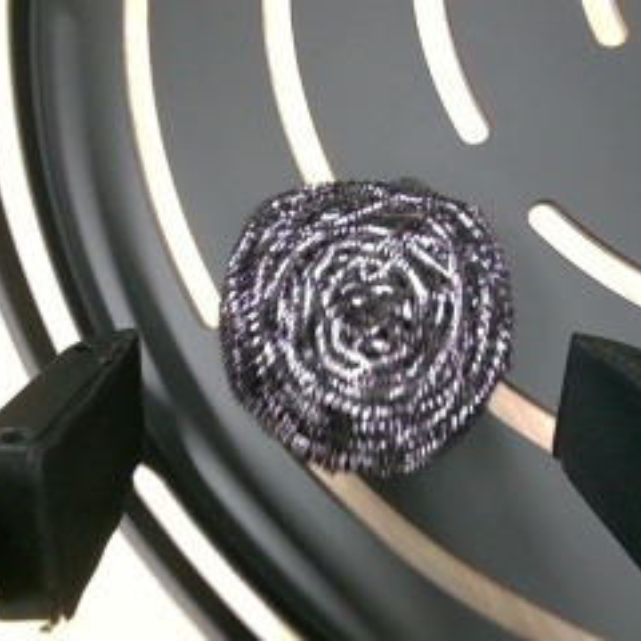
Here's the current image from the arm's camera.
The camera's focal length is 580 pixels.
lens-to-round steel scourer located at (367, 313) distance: 106 mm
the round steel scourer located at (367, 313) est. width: 55 mm
